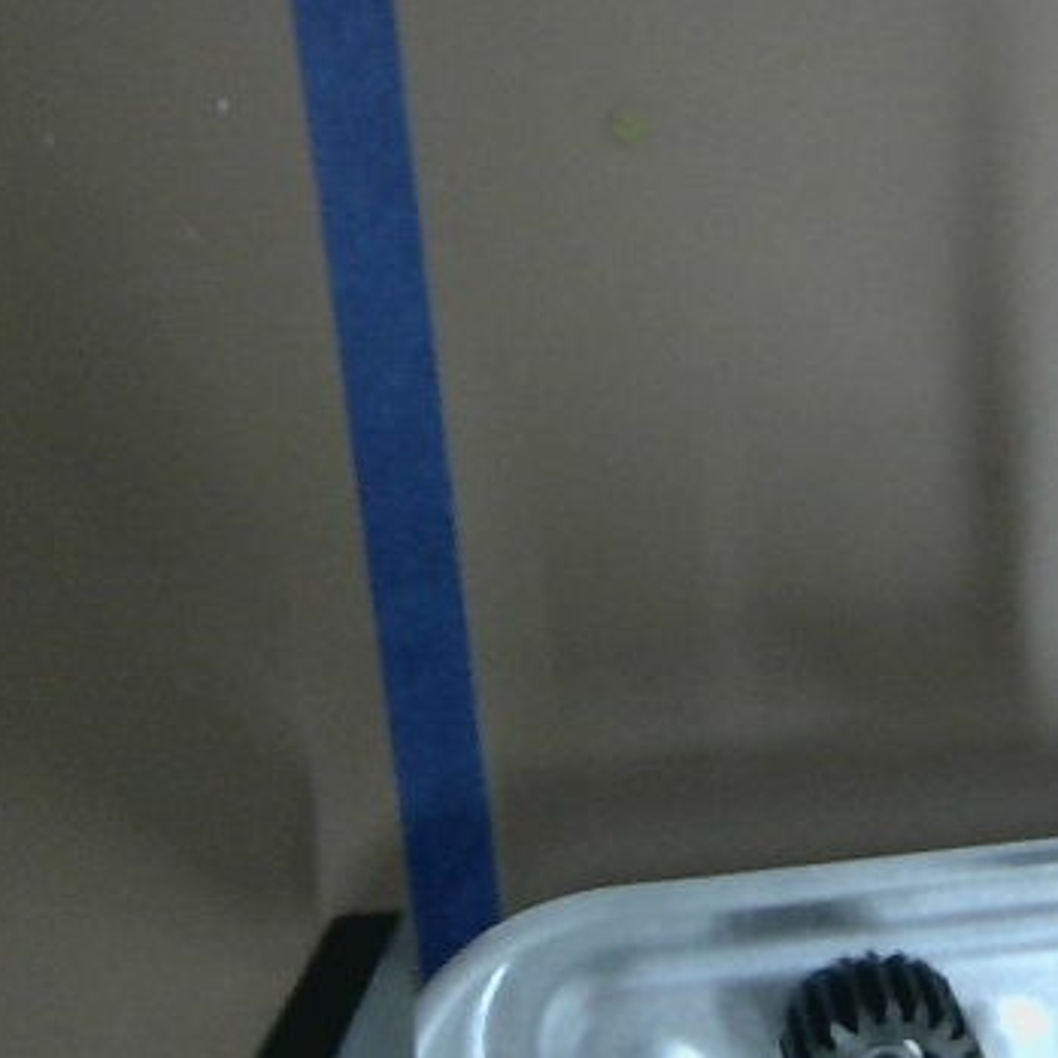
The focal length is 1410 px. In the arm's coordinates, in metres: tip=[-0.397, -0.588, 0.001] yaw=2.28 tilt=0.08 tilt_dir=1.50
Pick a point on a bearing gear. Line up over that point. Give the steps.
Bearing gear: at (880, 1047)
Going straight down, the gripper lands at: (820, 945)
Offset right in the image: about 0.005 m
Offset up in the image: about -0.007 m
Image right, in the arm's axes = (cos(yaw), sin(yaw)) = (cos(2.28), sin(2.28)) = (-0.651, 0.759)
Image up, in the arm's axes = (-sin(yaw), cos(yaw)) = (-0.759, -0.651)
Move = offset right * image right + offset up * image up = 0.005 * (-0.651, 0.759) + (-0.007) * (-0.759, -0.651) = (0.002, 0.008) m
Target = tip + move = (-0.397, -0.588) + (0.002, 0.008) = (-0.395, -0.580) m
Length of the move = sqrt(0.002^2 + 0.008^2) = 0.008 m
Already lined up (within 0.02 m)? 0.008 < 0.02, so yes
